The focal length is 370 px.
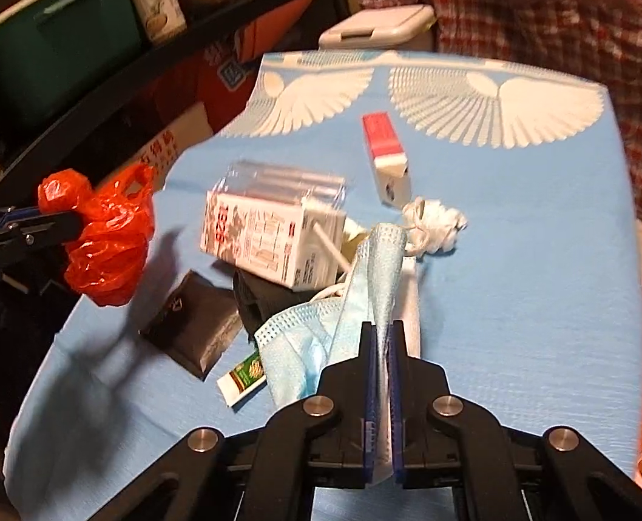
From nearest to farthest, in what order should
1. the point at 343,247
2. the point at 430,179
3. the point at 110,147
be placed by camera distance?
1. the point at 343,247
2. the point at 430,179
3. the point at 110,147

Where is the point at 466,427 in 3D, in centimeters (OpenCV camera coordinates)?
(2.9, 3.6, 6.8)

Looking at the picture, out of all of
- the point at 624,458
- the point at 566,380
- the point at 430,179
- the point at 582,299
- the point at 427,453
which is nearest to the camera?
the point at 427,453

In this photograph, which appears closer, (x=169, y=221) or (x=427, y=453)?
(x=427, y=453)

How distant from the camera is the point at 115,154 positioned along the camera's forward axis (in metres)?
0.490

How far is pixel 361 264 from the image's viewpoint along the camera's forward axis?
0.145 metres

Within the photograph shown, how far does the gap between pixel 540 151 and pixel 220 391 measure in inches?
12.99

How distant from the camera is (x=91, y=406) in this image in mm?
247

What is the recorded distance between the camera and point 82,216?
193mm

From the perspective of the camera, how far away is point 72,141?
362 mm

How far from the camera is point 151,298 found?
1.004 feet

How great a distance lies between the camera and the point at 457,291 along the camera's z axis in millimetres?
221

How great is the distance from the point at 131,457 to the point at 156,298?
0.457 feet

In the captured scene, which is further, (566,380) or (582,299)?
(582,299)

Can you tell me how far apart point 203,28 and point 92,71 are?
185mm

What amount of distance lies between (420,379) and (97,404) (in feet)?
0.902

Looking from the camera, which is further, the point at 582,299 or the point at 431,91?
the point at 431,91

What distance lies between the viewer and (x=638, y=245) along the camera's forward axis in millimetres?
191

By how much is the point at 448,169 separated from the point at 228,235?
19.5 centimetres

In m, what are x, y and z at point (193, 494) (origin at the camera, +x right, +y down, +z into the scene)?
(-0.025, 0.042, 0.055)

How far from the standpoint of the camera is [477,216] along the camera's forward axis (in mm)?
260

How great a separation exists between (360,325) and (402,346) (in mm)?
24

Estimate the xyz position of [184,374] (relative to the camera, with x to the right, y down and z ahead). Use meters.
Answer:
(-0.098, 0.080, 0.243)
